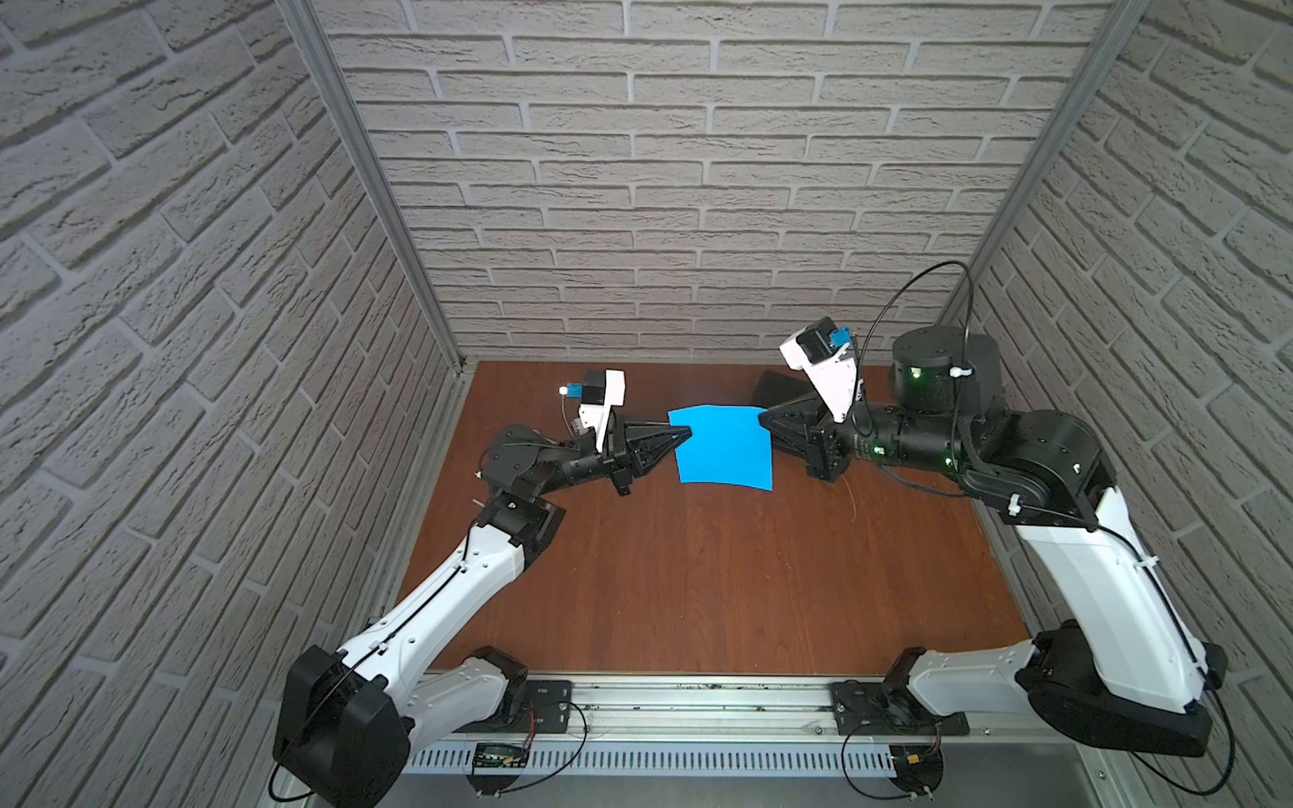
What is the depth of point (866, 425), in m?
0.445
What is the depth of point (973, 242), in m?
1.007
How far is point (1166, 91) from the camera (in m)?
0.656
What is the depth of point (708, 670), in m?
0.796
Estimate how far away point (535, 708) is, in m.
0.751
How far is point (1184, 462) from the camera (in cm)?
62.9
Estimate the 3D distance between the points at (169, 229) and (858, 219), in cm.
104.6
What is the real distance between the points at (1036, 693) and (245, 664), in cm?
92.3
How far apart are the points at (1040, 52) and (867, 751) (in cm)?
110.1
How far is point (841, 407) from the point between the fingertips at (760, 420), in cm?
10.4
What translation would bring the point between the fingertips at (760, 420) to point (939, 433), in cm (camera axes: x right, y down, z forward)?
12.0, 0.8, -14.5
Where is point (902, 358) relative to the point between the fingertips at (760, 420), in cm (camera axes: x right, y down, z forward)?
7.7, -5.2, -17.0
